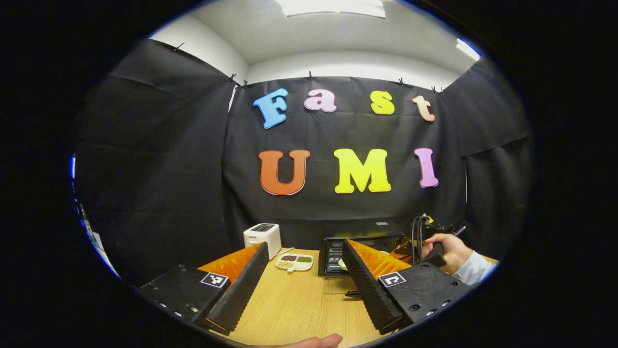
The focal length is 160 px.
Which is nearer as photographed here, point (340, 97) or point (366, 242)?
point (366, 242)

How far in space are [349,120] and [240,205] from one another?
941mm

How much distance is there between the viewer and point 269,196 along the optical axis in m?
0.883

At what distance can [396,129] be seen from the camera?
0.866 metres

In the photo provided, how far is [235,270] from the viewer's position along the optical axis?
8.1 cm

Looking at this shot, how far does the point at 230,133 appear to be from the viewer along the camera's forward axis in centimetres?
89.9

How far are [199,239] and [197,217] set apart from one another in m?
0.142

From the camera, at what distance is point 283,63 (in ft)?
4.056

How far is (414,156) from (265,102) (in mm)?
1099

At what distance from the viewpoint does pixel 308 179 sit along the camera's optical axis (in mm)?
890

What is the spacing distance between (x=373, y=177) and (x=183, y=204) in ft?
3.471

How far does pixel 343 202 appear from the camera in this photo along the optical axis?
2.775ft

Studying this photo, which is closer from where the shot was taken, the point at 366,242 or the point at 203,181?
the point at 366,242

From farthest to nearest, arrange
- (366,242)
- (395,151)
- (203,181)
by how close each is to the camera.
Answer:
(395,151), (203,181), (366,242)

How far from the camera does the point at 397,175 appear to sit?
2.677ft

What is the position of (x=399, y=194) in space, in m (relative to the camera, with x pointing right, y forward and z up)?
(0.546, 0.790, -0.120)

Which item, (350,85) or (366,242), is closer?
(366,242)

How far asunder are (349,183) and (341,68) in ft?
3.977

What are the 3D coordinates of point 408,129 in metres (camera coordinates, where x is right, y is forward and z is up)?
(0.687, 0.835, 0.359)

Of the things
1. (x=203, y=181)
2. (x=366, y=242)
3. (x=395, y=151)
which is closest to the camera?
(x=366, y=242)

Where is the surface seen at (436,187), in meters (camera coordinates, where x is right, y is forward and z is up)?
(0.832, 0.734, -0.081)

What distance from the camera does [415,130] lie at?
0.817 meters

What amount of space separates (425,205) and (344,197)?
1.747 feet
